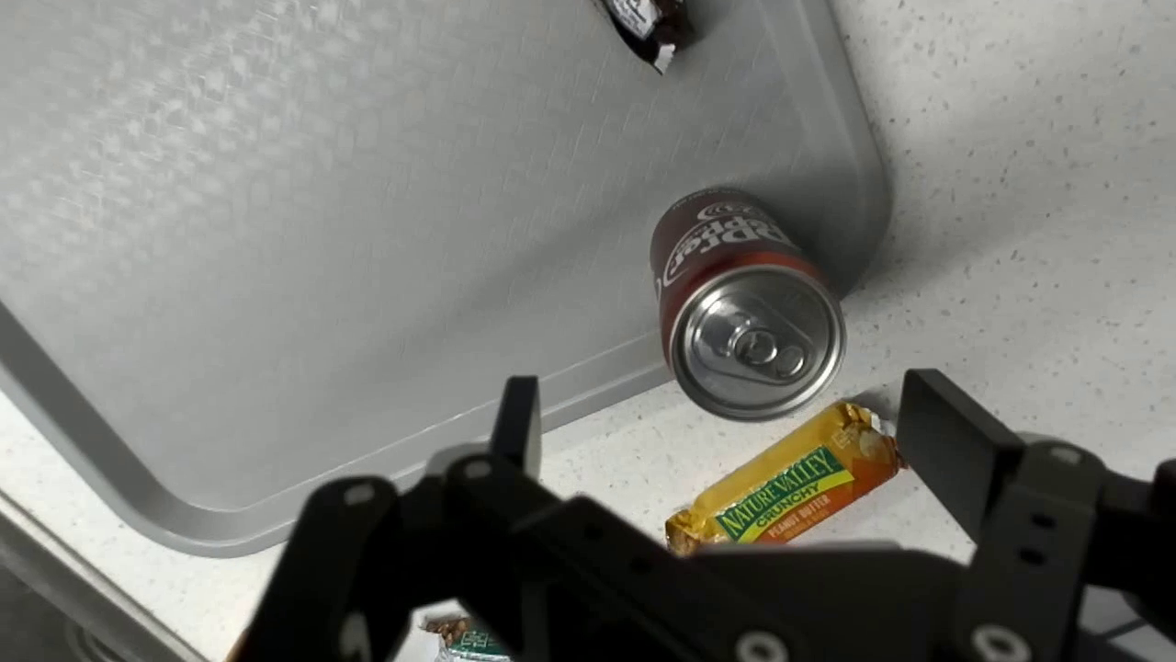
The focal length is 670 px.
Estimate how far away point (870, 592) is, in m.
0.086
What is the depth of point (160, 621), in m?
0.412
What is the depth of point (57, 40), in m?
0.279
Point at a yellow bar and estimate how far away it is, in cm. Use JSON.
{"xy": [790, 479], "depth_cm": 32.4}
